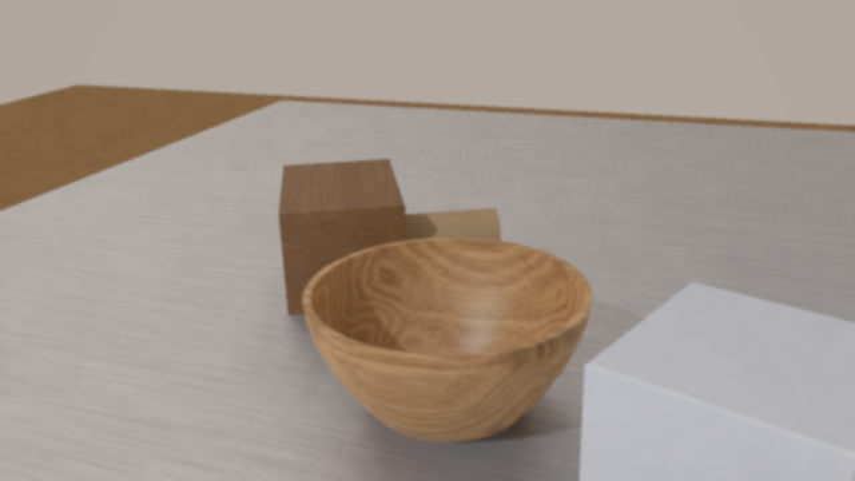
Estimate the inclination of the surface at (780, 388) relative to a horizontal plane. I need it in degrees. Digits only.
0
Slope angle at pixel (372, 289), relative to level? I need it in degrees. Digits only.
69
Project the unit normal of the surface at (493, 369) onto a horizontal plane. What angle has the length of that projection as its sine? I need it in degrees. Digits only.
80
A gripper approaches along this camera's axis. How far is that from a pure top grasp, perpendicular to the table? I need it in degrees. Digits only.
69
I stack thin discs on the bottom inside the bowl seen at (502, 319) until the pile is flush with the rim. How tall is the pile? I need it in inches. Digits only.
1.6
